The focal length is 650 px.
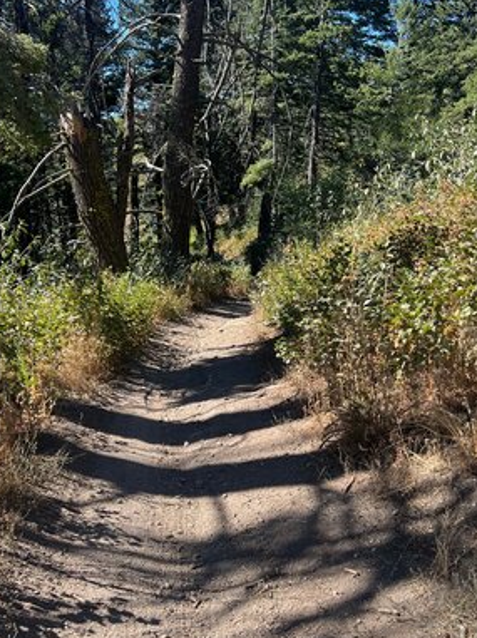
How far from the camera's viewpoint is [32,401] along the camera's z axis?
16.3 ft

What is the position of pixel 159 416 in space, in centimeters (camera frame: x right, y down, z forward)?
(-74, 92, 625)

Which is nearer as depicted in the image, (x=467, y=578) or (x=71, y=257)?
(x=467, y=578)

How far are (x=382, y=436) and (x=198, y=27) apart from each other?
28.9 feet

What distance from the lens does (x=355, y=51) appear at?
28553mm

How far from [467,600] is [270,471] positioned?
198 cm

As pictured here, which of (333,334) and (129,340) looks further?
(129,340)

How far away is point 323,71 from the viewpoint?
26326mm

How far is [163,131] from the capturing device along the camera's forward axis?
513 inches

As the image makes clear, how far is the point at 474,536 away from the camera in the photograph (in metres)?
3.08

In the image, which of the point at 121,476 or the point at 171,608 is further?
the point at 121,476

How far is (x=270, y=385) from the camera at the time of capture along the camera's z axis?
22.1 ft

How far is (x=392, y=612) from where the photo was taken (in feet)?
9.42

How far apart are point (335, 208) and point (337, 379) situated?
8.78m

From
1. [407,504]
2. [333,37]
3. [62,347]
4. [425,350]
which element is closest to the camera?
[407,504]

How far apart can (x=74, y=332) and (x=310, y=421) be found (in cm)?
305

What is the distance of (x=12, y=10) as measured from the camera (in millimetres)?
17597

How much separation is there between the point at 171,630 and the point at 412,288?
274cm

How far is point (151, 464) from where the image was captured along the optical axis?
16.3 feet

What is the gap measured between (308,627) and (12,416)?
2454mm

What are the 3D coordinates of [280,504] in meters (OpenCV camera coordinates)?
(0.27, 1.16, 4.07)

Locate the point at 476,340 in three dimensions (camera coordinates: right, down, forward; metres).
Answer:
(1.48, 0.13, 3.97)

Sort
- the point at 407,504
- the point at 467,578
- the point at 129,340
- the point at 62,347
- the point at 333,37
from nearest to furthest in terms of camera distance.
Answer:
the point at 467,578, the point at 407,504, the point at 62,347, the point at 129,340, the point at 333,37
